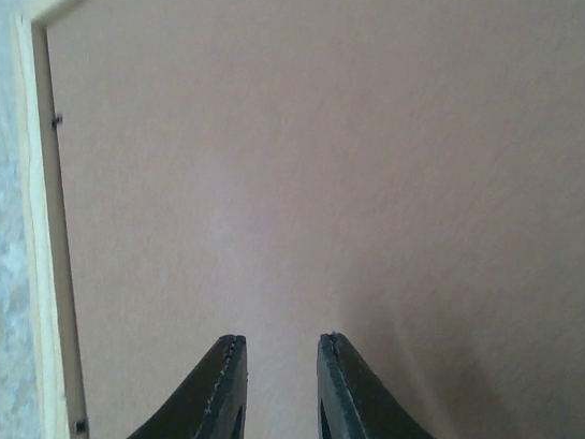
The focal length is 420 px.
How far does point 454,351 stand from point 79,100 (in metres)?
0.195

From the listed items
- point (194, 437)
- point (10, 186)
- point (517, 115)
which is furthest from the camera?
point (10, 186)

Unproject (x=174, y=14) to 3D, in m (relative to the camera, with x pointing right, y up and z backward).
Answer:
(-0.053, 0.093, -0.186)

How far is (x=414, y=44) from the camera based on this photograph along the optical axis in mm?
142

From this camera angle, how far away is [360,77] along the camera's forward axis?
5.79 inches

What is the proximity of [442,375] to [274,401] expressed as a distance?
0.055 metres

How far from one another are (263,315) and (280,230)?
1.18 inches

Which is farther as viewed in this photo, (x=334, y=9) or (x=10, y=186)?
(x=10, y=186)

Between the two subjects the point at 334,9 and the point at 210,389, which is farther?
the point at 334,9

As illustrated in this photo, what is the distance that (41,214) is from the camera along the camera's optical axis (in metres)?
0.198

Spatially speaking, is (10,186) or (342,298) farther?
(10,186)

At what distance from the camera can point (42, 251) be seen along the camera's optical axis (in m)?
0.194

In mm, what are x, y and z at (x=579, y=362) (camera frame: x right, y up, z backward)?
(75, -37, -111)

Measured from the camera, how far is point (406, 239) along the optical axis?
13.2 centimetres

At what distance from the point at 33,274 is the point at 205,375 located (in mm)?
161

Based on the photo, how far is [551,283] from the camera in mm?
116

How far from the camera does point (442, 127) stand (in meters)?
0.134

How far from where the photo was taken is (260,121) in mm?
160

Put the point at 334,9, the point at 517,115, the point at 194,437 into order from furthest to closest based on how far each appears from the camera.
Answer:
the point at 334,9 > the point at 517,115 > the point at 194,437

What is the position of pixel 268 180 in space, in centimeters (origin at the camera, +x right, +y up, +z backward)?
(-0.9, 1.4, -15.4)

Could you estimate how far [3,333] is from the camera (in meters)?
0.195

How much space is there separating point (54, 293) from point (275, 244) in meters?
0.110

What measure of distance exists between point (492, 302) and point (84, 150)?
0.180 meters
